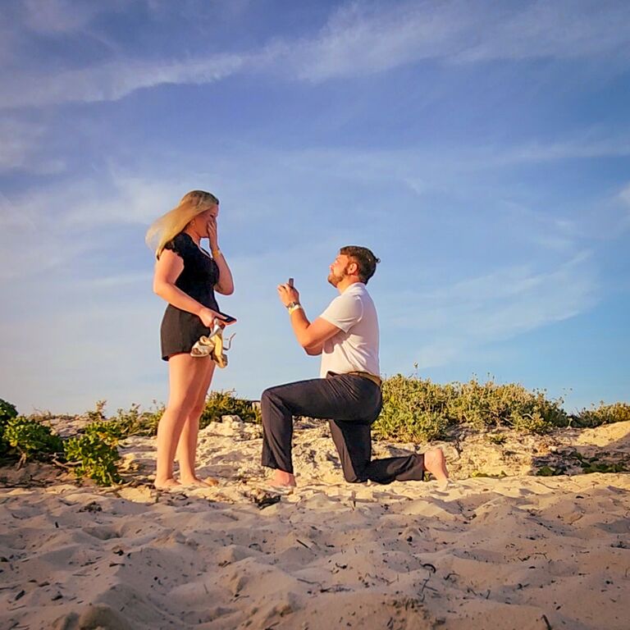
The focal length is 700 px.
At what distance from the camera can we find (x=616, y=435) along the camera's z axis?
31.3ft

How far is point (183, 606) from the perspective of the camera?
2820 mm

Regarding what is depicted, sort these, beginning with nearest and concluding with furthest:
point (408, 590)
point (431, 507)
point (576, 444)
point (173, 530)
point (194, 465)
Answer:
1. point (408, 590)
2. point (173, 530)
3. point (431, 507)
4. point (194, 465)
5. point (576, 444)

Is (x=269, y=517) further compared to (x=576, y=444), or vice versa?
(x=576, y=444)

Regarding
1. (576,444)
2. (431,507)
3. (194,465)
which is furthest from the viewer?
(576,444)

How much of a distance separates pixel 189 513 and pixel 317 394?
1540 millimetres

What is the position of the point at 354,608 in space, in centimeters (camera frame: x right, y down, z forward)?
(15, 108, 256)

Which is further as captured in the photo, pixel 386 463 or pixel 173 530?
pixel 386 463

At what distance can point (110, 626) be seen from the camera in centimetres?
241

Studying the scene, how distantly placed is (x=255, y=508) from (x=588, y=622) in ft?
8.25

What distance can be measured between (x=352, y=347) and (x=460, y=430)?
437 centimetres

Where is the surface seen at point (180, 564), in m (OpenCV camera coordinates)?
(-0.64, 1.18, 3.30)

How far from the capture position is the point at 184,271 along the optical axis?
5578 mm

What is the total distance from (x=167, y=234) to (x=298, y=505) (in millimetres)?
2353

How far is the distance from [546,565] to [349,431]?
9.08 ft

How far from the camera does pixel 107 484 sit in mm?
5996

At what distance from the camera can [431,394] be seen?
1029 cm

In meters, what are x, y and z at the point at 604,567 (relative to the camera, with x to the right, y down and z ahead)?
(1.33, 1.16, 3.20)

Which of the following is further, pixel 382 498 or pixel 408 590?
pixel 382 498

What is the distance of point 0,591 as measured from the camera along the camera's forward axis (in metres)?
2.93

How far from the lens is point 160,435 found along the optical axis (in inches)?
213

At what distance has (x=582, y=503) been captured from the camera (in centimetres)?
482

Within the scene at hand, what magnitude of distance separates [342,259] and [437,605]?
145 inches
